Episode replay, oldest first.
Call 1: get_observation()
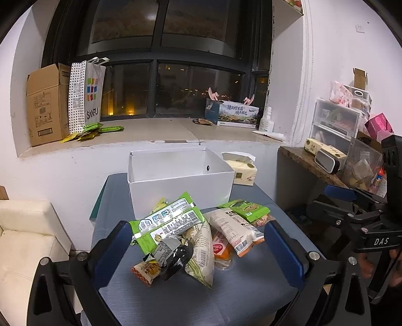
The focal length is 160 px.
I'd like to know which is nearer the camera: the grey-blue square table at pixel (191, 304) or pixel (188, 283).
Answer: Between the grey-blue square table at pixel (191, 304) and pixel (188, 283), the one more in the foreground is the grey-blue square table at pixel (191, 304).
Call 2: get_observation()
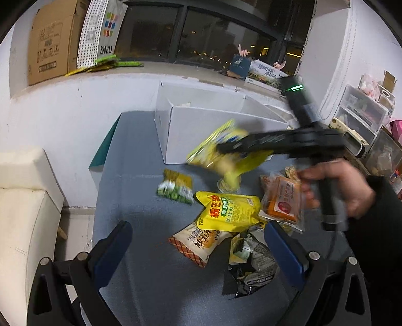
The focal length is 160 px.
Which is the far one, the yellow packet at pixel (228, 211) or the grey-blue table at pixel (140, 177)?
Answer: Between the yellow packet at pixel (228, 211) and the grey-blue table at pixel (140, 177), the greater distance from the camera belongs to the grey-blue table.
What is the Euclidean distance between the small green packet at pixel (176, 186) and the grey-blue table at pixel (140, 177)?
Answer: The Euclidean distance from the small green packet at pixel (176, 186) to the grey-blue table at pixel (140, 177) measures 7.2 cm.
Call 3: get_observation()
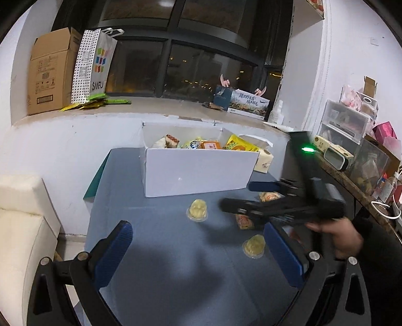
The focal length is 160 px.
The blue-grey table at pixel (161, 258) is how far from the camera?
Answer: In this image, the depth of the blue-grey table at pixel (161, 258) is roughly 21.5 cm.
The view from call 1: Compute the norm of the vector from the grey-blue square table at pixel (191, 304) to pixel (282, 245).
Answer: The straight-line distance between the grey-blue square table at pixel (191, 304) and pixel (282, 245) is 24.6 cm.
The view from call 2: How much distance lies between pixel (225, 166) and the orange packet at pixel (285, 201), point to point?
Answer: The 3D distance between pixel (225, 166) and the orange packet at pixel (285, 201) comes to 12.5 cm.
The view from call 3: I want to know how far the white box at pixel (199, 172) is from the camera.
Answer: The camera sees the white box at pixel (199, 172) at a depth of 35.4 cm.
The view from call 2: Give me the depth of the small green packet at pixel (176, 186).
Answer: The small green packet at pixel (176, 186) has a depth from the camera of 23.8 cm.
